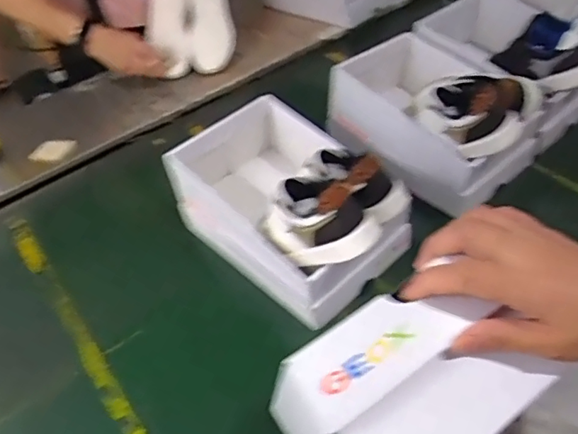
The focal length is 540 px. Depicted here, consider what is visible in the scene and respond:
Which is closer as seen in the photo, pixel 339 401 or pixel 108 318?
pixel 339 401

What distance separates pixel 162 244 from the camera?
1.190 metres

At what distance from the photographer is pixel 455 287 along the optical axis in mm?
327

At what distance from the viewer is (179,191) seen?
794 millimetres

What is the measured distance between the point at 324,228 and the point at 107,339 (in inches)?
29.51

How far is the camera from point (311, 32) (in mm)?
1262

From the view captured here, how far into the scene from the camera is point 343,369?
31.9 cm

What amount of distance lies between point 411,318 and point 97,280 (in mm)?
975

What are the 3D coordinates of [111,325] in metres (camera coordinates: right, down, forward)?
(-0.371, 0.229, 1.186)

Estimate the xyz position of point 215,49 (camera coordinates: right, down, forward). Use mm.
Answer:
(-152, -354, 1175)

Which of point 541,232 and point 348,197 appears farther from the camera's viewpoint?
point 348,197

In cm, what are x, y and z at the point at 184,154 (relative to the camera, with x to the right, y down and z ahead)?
(-14.2, -8.6, 76.9)

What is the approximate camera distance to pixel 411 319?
334 mm

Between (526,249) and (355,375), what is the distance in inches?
5.27

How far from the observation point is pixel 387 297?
340mm

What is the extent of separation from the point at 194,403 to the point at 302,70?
80.2 centimetres

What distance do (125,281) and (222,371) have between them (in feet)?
1.780

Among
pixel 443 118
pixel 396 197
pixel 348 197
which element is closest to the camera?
pixel 348 197

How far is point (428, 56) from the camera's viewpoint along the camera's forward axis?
949 mm

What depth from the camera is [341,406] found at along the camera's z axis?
0.311m

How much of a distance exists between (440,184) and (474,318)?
478 mm

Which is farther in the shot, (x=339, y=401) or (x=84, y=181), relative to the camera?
(x=84, y=181)

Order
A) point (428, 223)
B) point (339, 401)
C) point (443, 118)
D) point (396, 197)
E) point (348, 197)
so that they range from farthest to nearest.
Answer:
point (428, 223) > point (443, 118) > point (396, 197) > point (348, 197) > point (339, 401)
